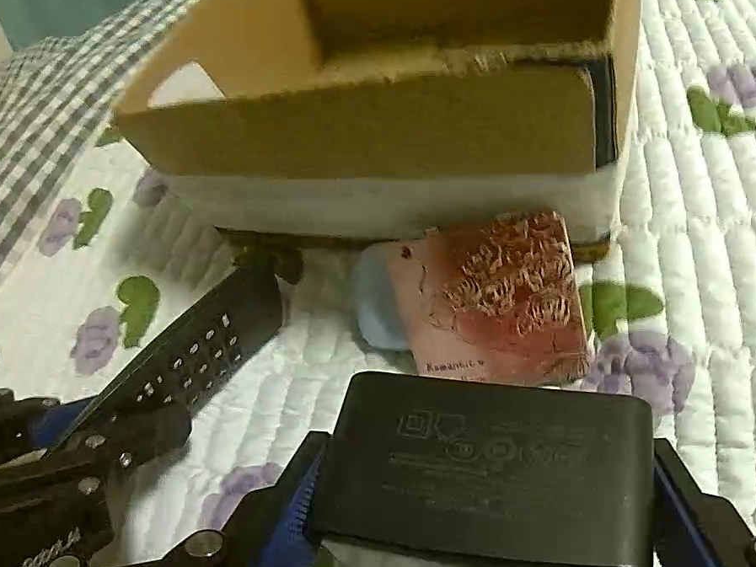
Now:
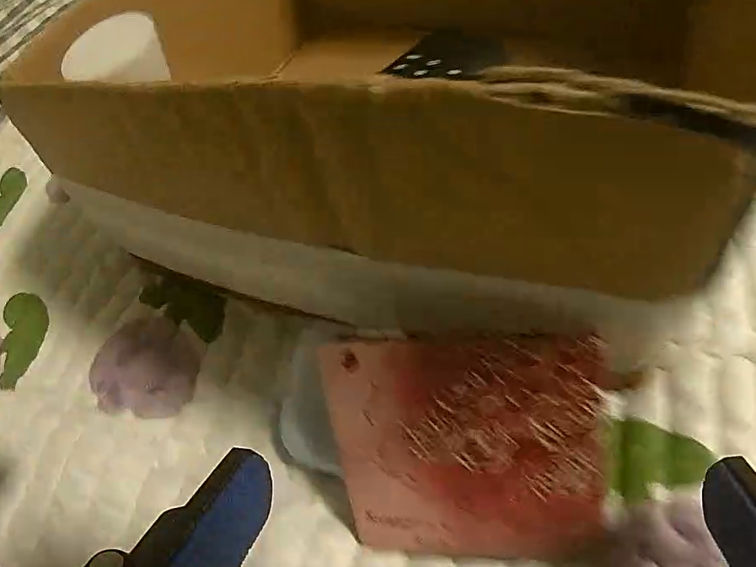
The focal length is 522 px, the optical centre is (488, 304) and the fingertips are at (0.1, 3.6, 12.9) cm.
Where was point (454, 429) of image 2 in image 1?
[477, 287]
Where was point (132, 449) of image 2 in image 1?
[247, 366]
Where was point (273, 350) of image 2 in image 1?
[343, 279]
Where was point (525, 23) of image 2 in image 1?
[486, 14]
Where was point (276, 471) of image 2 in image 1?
[358, 355]
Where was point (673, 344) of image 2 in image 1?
[623, 225]
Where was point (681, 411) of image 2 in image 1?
[634, 271]
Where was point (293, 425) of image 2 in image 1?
[370, 314]
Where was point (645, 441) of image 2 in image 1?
[609, 294]
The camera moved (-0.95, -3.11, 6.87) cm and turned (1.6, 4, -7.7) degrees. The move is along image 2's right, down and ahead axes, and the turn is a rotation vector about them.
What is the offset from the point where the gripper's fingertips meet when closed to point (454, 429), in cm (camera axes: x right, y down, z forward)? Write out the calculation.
Match in image 1: (477, 287)
Lens distortion: small
Corrected for the turn = (477, 287) rotated by (-1.6, -4, 7.7) degrees = (442, 298)
Parallax in y = 298 - 429 = -131 px
Pixels from centre = 298 - 304 = -6 px
Depth = (focal length * move down - pixels from centre * move ahead) / parallax = (522 * (-3.11) - (-6) * 6.87) / (-131) = (-1623.42 - (-41.22)) / (-131) = -1582.2 / (-131) = 12.1 cm
Right of the camera = (x - centre x) * depth / focal length = (454 - 488) * 12.1 / 522 = -0.8 cm
Down from the camera = (y - centre y) * depth / focal length = (429 - 304) * 12.1 / 522 = 2.9 cm
Offset = (right, down, depth) - fingertips = (-0.8, 2.9, 12.1) - (0.1, 3.6, 12.9) = (-0.9, -0.7, -0.8) cm
Between the fingers? yes
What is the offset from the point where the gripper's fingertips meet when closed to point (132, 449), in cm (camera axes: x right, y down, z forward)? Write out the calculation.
Match in image 1: (247, 366)
Lens distortion: too large to triangulate
Depth ~ 13.6 cm
Right of the camera ~ -11.6 cm
Down from the camera ~ 4.7 cm
Offset = (right, down, depth) - fingertips = (-11.6, 4.7, 13.6) - (0.1, 3.6, 12.9) = (-11.7, 1.1, 0.7) cm
Between the fingers? no
